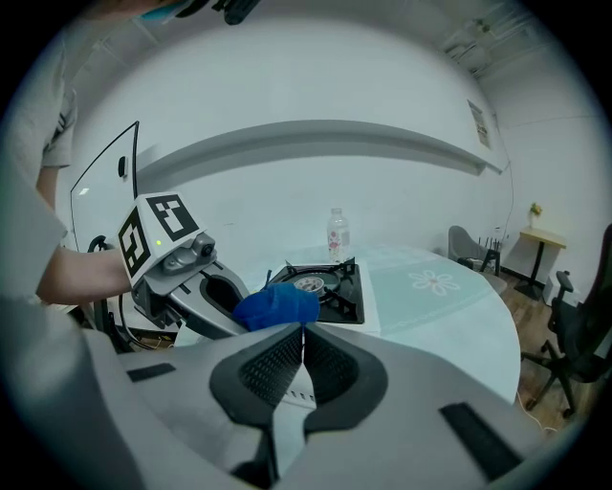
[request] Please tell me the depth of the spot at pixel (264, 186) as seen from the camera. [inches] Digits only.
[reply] 31.8
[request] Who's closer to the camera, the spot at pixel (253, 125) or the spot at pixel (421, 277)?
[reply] spot at pixel (421, 277)
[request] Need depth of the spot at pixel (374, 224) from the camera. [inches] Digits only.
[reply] 37.1
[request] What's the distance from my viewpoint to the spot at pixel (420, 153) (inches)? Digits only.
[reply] 33.2
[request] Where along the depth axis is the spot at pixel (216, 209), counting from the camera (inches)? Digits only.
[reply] 31.8
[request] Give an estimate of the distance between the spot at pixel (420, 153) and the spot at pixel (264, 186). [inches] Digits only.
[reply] 47.7
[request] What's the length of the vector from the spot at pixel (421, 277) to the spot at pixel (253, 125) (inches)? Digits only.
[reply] 38.6
